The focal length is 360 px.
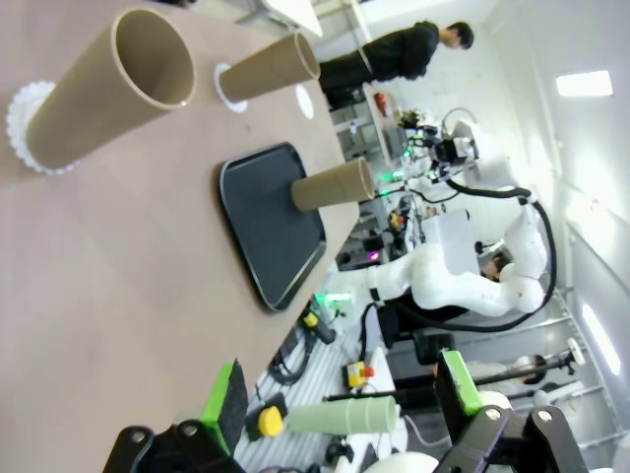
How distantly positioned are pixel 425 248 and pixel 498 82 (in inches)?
174.89

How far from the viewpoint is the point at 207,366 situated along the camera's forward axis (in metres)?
0.420

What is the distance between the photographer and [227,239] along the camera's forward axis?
52.0 centimetres

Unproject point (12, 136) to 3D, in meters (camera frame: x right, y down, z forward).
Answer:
(-0.271, -0.095, 0.228)

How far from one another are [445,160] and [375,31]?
3.523 metres

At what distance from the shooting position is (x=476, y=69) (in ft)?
13.966

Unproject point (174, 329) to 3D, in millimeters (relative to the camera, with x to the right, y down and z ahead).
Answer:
(-162, 101, 386)

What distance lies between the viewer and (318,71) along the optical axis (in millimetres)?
577

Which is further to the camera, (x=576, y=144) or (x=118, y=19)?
(x=576, y=144)

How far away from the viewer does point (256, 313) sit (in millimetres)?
548

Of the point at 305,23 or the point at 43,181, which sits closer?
the point at 43,181

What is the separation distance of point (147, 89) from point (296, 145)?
59.0 cm

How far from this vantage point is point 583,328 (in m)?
3.151

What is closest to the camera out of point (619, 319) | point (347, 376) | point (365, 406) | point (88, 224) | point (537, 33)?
point (88, 224)

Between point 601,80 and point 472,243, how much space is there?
1.878 metres

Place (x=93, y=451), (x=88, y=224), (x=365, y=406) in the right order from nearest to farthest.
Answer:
(x=93, y=451) < (x=88, y=224) < (x=365, y=406)

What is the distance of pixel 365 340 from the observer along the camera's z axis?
1.315 meters

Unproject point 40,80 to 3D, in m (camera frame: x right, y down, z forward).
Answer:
(-0.276, -0.163, 0.258)

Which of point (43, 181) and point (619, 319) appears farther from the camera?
point (619, 319)

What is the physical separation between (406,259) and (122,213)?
888mm

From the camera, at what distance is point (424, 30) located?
7.208ft

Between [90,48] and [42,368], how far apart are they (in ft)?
0.831

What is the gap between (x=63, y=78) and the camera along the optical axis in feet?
0.676
